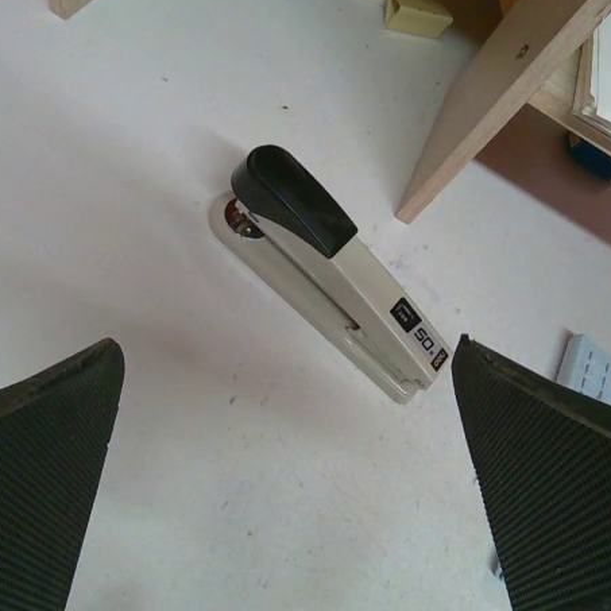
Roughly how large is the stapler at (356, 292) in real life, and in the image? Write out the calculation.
True size ≈ 14.1 cm
Edges: (232, 176), (440, 370)
Apparent size = √((440 − 232)² + (370 − 176)²) = 284 px
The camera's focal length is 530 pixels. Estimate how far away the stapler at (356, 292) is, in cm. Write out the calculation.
Depth = focal length × true size / apparent size = 530 × 14.1 / 284 = 26.3 cm
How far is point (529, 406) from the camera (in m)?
0.098
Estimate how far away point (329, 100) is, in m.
0.371
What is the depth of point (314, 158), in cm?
34.3
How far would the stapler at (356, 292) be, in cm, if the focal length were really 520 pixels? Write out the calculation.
Depth = focal length × true size / apparent size = 520 × 14.1 / 284 = 25.8 cm
